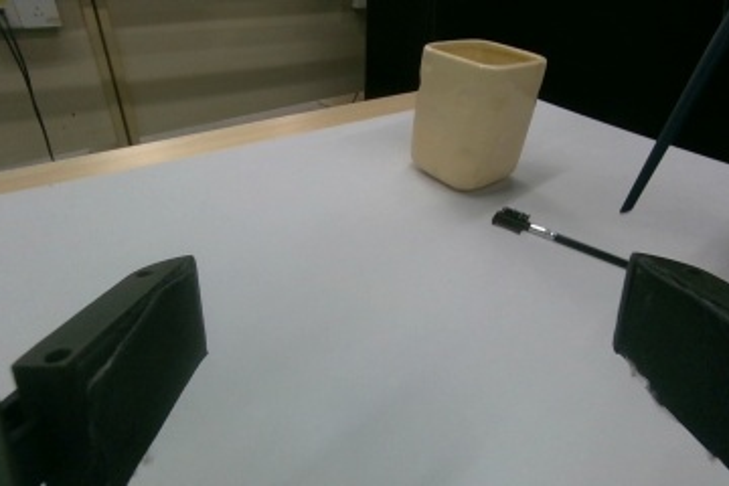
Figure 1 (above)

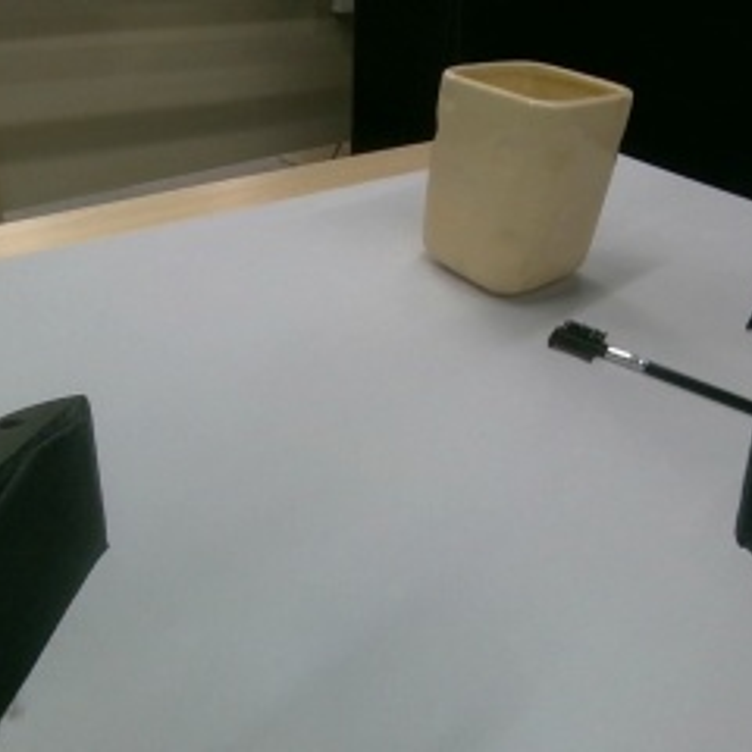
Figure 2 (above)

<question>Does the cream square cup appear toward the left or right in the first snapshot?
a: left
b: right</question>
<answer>b</answer>
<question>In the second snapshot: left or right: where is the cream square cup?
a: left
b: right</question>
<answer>b</answer>
